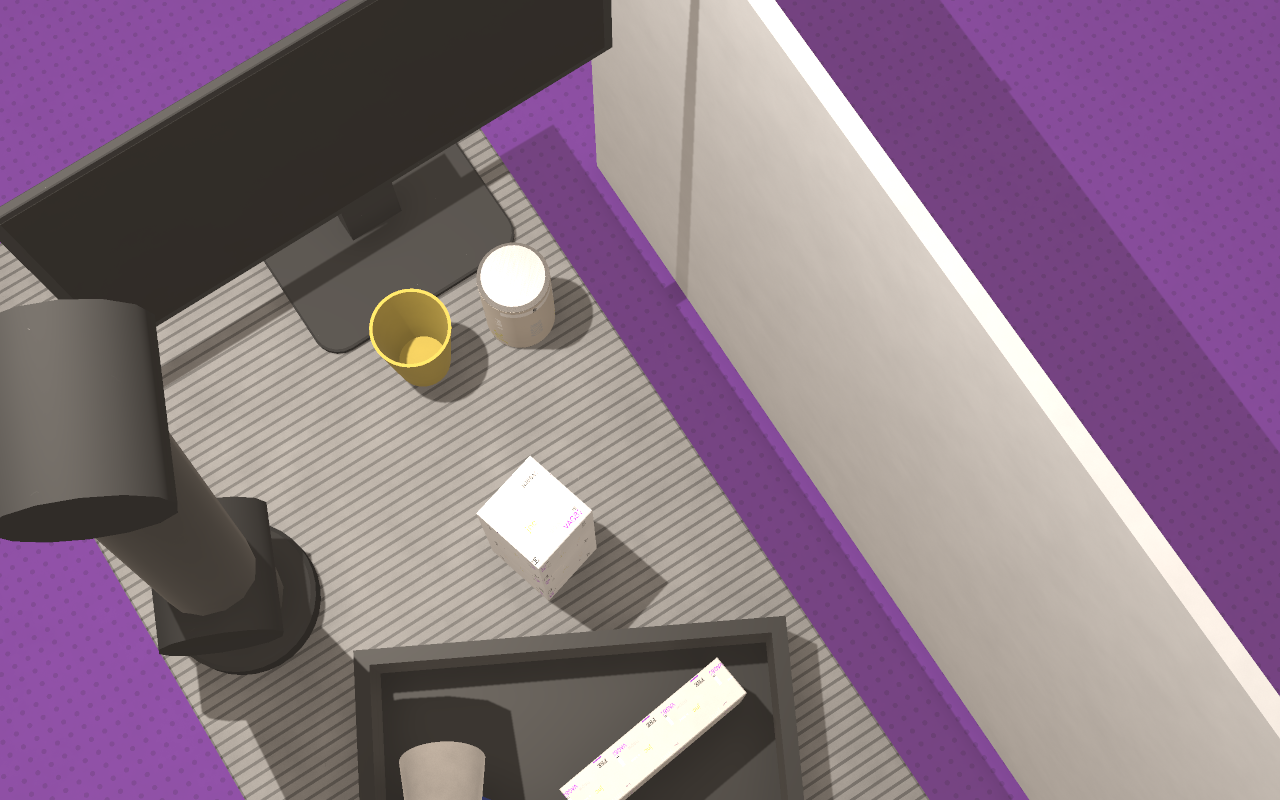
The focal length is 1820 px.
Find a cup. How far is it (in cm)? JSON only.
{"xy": [413, 335], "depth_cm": 172.7}
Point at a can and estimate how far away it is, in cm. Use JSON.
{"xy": [516, 294], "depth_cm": 162.1}
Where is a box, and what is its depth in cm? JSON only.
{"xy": [658, 737], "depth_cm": 155.0}
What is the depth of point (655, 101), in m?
2.061
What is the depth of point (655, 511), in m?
1.696
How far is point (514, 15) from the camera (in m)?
1.514
